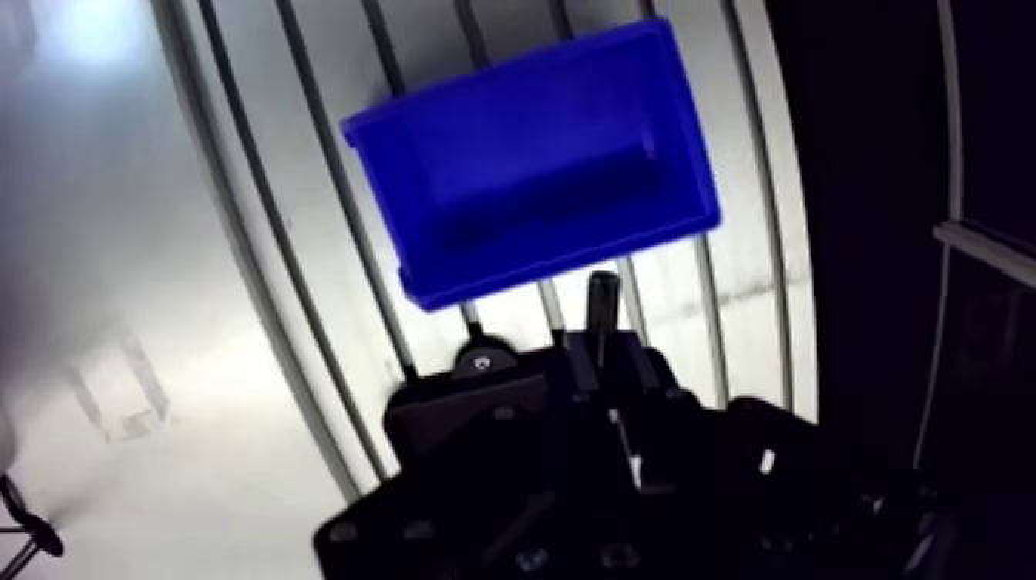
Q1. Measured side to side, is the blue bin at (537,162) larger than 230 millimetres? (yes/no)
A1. no

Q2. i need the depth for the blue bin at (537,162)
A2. 33.2 centimetres

